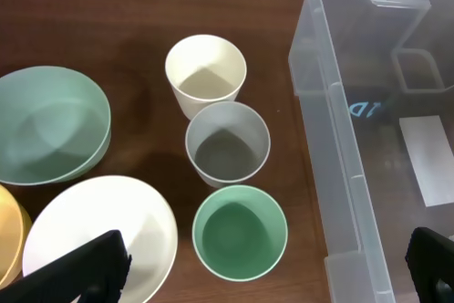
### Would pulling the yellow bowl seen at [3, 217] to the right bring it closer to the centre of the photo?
yes

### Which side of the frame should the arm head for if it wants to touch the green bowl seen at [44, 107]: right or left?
left

